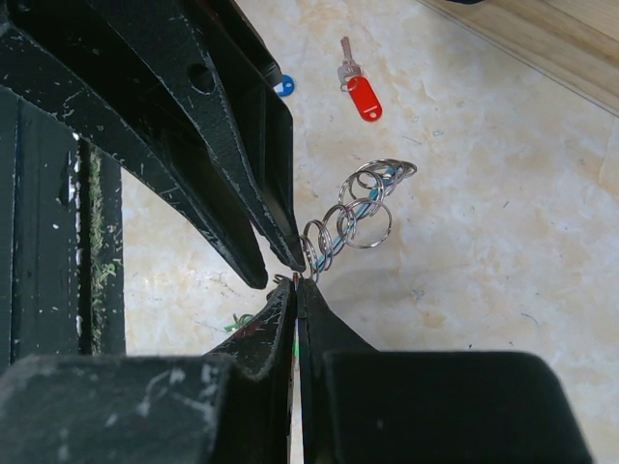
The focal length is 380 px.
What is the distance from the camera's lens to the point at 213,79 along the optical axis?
12.2 centimetres

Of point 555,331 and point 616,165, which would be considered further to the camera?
point 616,165

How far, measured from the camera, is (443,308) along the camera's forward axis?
332mm

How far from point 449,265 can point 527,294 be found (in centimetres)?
7.2

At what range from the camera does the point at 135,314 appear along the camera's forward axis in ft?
1.131

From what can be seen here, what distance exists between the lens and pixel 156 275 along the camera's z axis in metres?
0.350

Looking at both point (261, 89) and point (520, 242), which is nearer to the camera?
point (261, 89)

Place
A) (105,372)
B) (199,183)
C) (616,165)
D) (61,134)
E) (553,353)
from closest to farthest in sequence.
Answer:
(105,372), (199,183), (553,353), (616,165), (61,134)

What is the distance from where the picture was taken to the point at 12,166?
37.0 cm

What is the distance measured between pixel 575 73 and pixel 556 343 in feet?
0.800

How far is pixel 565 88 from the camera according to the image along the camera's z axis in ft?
1.184

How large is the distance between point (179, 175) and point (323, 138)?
0.801 feet

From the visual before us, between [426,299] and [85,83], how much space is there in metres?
0.296

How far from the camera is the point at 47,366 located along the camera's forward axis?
1.54 inches

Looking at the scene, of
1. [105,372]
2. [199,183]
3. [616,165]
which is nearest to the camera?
[105,372]

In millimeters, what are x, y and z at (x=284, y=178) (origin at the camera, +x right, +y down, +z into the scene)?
(-11, -26, 173)

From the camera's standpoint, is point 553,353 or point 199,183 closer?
point 199,183

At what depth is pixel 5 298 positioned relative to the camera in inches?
13.63

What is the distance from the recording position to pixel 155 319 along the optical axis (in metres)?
0.343

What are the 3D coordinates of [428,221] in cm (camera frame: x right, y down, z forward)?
(10.9, -1.2, 34.6)

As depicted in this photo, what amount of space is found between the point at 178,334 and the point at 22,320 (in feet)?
0.482

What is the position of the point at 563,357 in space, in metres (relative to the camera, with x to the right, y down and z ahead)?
(0.217, 0.104, 0.320)

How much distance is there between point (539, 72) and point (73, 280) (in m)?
0.490
